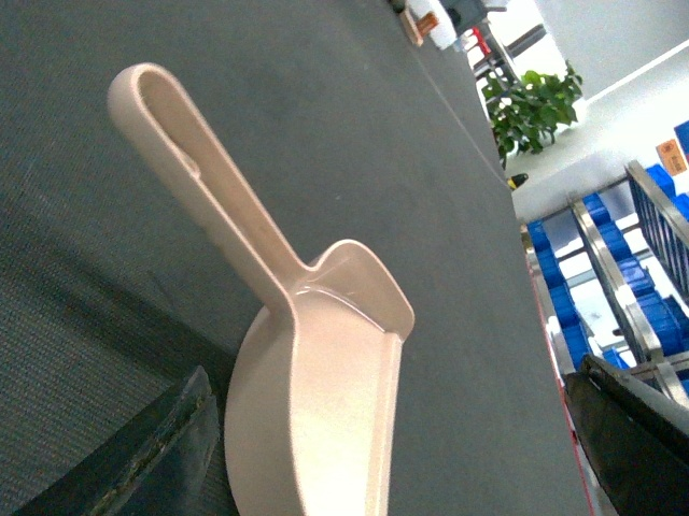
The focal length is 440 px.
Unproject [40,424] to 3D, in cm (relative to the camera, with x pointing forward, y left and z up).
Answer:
(17.2, 12.6, -6.3)

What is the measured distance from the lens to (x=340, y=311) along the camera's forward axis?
359 mm

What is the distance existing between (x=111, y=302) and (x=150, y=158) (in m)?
0.094

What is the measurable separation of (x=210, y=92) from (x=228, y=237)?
0.767 ft

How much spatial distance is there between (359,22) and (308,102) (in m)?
0.469

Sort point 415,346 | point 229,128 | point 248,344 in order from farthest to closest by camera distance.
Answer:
point 415,346, point 229,128, point 248,344

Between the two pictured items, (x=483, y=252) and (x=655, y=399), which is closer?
(x=655, y=399)

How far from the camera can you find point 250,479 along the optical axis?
19.5 cm

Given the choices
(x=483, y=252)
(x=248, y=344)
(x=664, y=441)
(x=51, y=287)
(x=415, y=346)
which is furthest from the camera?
(x=483, y=252)

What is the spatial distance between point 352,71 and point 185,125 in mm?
588

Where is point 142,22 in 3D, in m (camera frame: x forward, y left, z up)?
(0.331, 0.164, 0.191)

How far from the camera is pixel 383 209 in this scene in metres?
0.548

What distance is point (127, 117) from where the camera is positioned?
14.9 cm

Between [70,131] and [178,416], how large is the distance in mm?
222

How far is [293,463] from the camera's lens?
0.177 metres

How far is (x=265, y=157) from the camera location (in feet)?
1.257

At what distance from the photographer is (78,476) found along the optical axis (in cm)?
6.7

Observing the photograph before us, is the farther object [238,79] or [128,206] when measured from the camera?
[238,79]

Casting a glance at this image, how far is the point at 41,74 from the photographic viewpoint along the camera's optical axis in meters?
0.237

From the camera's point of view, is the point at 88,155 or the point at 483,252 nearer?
the point at 88,155

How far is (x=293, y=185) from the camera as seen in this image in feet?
1.315

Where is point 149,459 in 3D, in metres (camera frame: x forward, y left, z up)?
(0.074, 0.036, -0.033)

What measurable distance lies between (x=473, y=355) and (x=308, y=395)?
0.335 m
